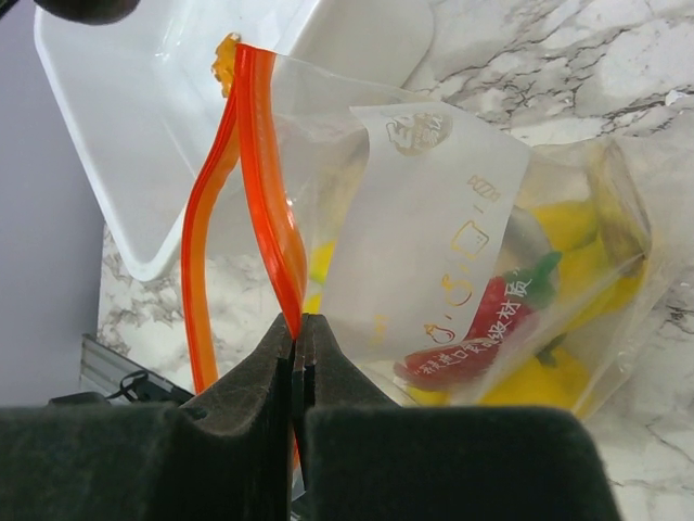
Identify whichever of the surface at (655, 96) and the zipper seen at (278, 232) lies farther from the camera.
surface at (655, 96)
Identify whichever of the surface at (422, 294) and the surface at (91, 310) lies farther from the camera.
surface at (91, 310)
Identify whichever of the surface at (525, 60) and the surface at (178, 118) lies farther from the camera.
surface at (178, 118)
How far from the surface at (525, 60) is the zipper seen at (278, 232) (meters)? Just the number.
0.273
depth of the surface at (62, 141)
Use meters. Just the number.
0.700
Find the distance between the surface at (62, 141) and the surface at (178, 118). Use meters. Just the number.
0.271
How far does the camera sit from the surface at (115, 291) (meters)? Just the number.
0.699
I want to know how far the surface at (91, 310) is from the surface at (655, 96). Use meters. Just the number.
0.803
